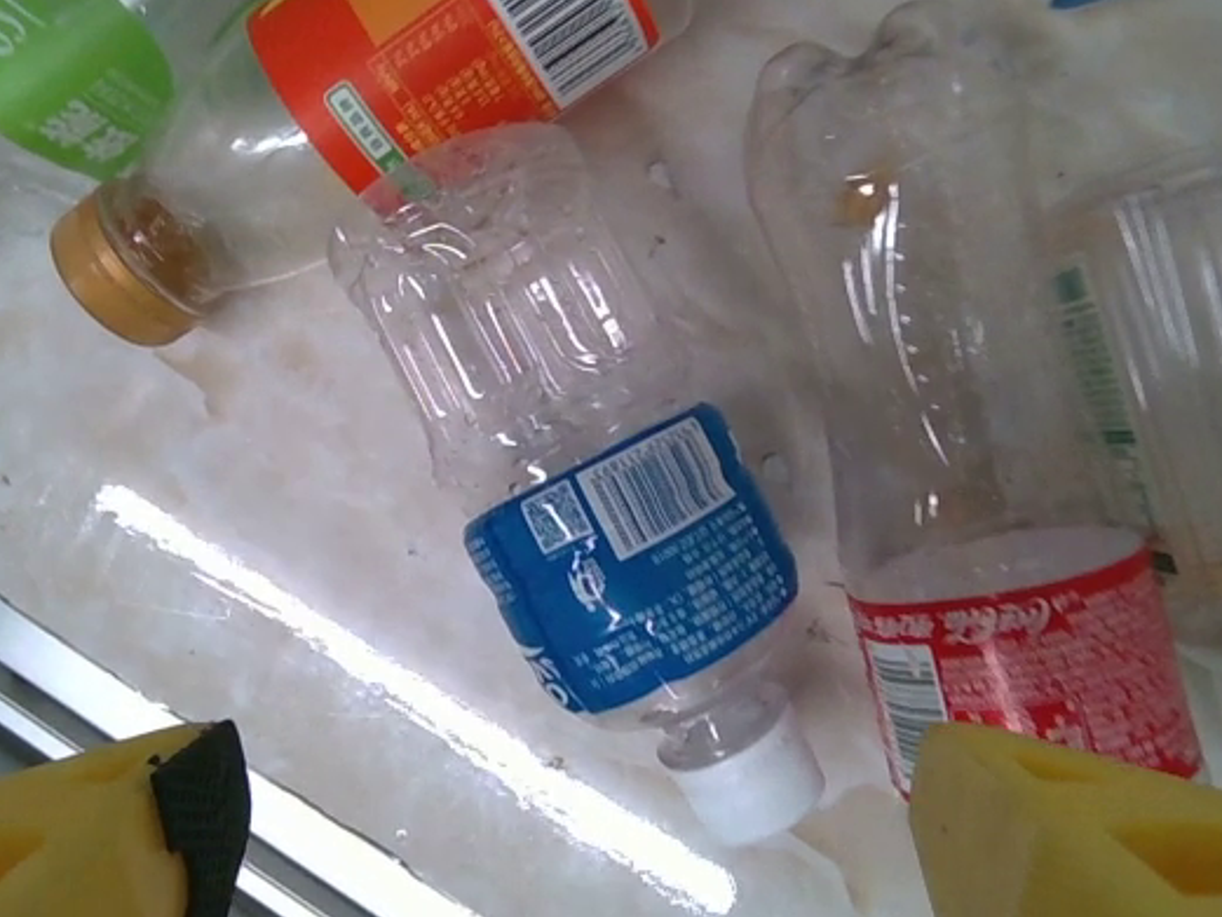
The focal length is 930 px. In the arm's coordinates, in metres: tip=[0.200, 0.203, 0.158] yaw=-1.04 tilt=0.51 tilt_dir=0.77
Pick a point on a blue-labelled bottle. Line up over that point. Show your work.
Blue-labelled bottle: at (606, 528)
Spot straight below the gripper: (631, 621)
Error right in the image ≈ -0.005 m
Error up in the image ≈ 0.018 m
Image right, in the arm's axes = (cos(yaw), sin(yaw)) = (cos(-1.04), sin(-1.04)) = (0.506, -0.862)
Image up, in the arm's axes = (-sin(yaw), cos(yaw)) = (0.862, 0.506)
Move = error right × image right + error up × image up = -0.005 × (0.506, -0.862) + 0.018 × (0.862, 0.506) = (0.013, 0.013) m
Target = tip + move = (0.200, 0.203) + (0.013, 0.013) = (0.213, 0.216) m
Length of the move = √(0.013² + 0.013²) = 0.018 m
Already lined up (within 0.02 m)? 0.018 < 0.02, so yes
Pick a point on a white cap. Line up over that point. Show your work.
White cap: at (740, 779)
Spot straight below the gripper: (631, 621)
Error right in the image ≈ 0.021 m
Error up in the image ≈ -0.035 m
Image right, in the arm's axes = (cos(yaw), sin(yaw)) = (cos(-1.04), sin(-1.04)) = (0.506, -0.862)
Image up, in the arm's axes = (-sin(yaw), cos(yaw)) = (0.862, 0.506)
Move = error right × image right + error up × image up = 0.021 × (0.506, -0.862) + (-0.035) × (0.862, 0.506) = (-0.020, -0.036) m
Target = tip + move = (0.200, 0.203) + (-0.020, -0.036) = (0.180, 0.167) m
Length of the move = √((-0.020)² + (-0.036)²) = 0.041 m
Already lined up (within 0.02 m)? 0.041 ≥ 0.02, so no
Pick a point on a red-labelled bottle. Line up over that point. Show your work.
Red-labelled bottle: at (995, 646)
Spot straight below the gripper: (631, 621)
Error right in the image ≈ 0.068 m
Error up in the image ≈ -0.004 m
Image right, in the arm's axes = (cos(yaw), sin(yaw)) = (cos(-1.04), sin(-1.04)) = (0.506, -0.862)
Image up, in the arm's axes = (-sin(yaw), cos(yaw)) = (0.862, 0.506)
Move = error right × image right + error up × image up = 0.068 × (0.506, -0.862) + (-0.004) × (0.862, 0.506) = (0.031, -0.061) m
Target = tip + move = (0.200, 0.203) + (0.031, -0.061) = (0.231, 0.142) m
Length of the move = √(0.031² + (-0.061)²) = 0.068 m
Already lined up (within 0.02 m)? 0.068 ≥ 0.02, so no
